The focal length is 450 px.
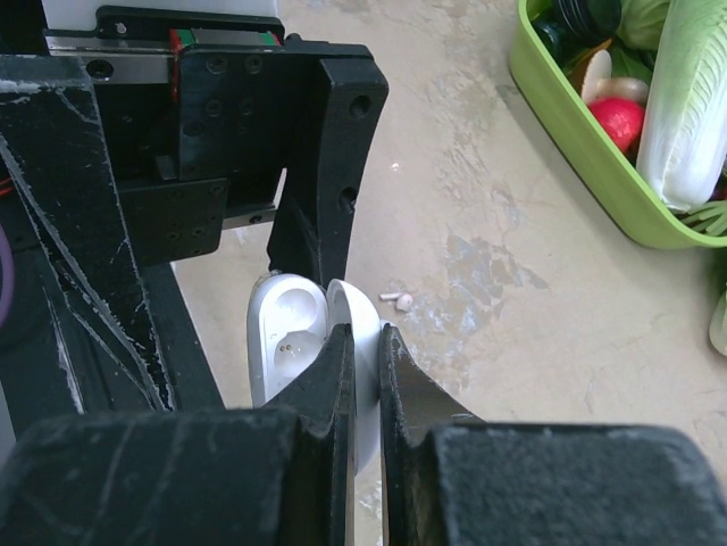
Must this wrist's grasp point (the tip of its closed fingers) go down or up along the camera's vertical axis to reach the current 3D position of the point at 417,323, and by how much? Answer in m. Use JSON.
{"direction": "down", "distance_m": 0.024}

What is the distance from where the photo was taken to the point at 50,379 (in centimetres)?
36.0

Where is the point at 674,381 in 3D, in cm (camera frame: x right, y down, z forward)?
(31.3, 10.5, 45.8)

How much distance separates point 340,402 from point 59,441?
0.178 feet

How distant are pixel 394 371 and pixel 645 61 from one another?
23.43 inches

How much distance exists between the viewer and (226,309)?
1.336ft

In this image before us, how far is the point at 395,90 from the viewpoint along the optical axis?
0.511 m

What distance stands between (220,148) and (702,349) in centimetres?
53.5

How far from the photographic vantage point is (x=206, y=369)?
0.391m

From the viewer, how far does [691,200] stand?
16.46 inches

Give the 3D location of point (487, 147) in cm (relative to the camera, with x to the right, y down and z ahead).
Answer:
(13.1, -15.1, 50.7)

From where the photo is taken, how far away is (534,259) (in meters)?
0.474

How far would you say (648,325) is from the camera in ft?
1.550

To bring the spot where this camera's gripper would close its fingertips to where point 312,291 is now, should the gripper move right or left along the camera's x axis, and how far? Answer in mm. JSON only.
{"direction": "left", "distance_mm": 18}

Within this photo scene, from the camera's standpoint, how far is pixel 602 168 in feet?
1.519

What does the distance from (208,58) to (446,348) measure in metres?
0.356

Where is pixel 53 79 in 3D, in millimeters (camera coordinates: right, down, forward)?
(-67, -42, 92)

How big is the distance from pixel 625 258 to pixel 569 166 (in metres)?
0.122

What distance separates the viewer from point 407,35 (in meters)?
0.538

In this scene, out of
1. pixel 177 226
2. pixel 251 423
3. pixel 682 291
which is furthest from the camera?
pixel 682 291

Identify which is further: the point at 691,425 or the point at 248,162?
the point at 691,425

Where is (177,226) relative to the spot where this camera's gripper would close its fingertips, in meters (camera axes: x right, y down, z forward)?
(-0.072, -0.038, 0.018)

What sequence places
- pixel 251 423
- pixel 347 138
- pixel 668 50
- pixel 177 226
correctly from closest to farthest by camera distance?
pixel 251 423 → pixel 347 138 → pixel 177 226 → pixel 668 50

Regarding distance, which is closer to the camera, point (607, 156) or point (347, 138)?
point (347, 138)

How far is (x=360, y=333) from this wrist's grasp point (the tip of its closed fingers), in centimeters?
1.5

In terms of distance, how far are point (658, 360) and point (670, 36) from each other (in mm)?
319

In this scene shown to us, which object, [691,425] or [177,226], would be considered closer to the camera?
[177,226]
